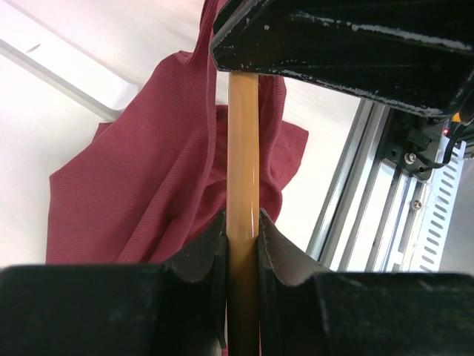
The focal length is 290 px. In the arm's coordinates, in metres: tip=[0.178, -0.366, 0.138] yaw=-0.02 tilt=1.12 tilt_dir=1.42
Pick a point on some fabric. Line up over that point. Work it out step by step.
Fabric: pixel (144, 189)
Going straight down, the gripper lands at: (209, 228)
Gap right in the image ≈ -0.055 m
Gap up in the image ≈ 0.024 m
Image right, in the arm's axes = (cos(yaw), sin(yaw)) = (cos(-0.02), sin(-0.02)) = (1.000, -0.020)
Image up, in the arm's axes = (-sin(yaw), cos(yaw)) = (0.020, 1.000)
Move = gap right · image right + gap up · image up = -0.055 · (1.000, -0.020) + 0.024 · (0.020, 1.000) = (-0.055, 0.025) m
New position = tip + move = (0.178, -0.366) + (-0.055, 0.025) = (0.123, -0.341) m
Length of the move = √((-0.055)² + 0.025²) = 0.060 m
Lined up already (within 0.02 m)? 0.060 ≥ 0.02, so no
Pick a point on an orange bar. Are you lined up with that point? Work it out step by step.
Orange bar: pixel (242, 141)
Going straight down, the gripper lands at: (209, 228)
Gap right in the image ≈ -0.012 m (as if seen from straight overhead; perspective puts the point's pixel right of the landing spot)
Gap up in the image ≈ 0.022 m
Image right, in the arm's axes = (cos(yaw), sin(yaw)) = (cos(-0.02), sin(-0.02)) = (1.000, -0.020)
Image up, in the arm's axes = (-sin(yaw), cos(yaw)) = (0.020, 1.000)
Move = gap right · image right + gap up · image up = -0.012 · (1.000, -0.020) + 0.022 · (0.020, 1.000) = (-0.012, 0.022) m
New position = tip + move = (0.178, -0.366) + (-0.012, 0.022) = (0.166, -0.344) m
Length of the move = √((-0.012)² + 0.022²) = 0.025 m
Lined up (within 0.02 m)? 0.025 ≥ 0.02, so no
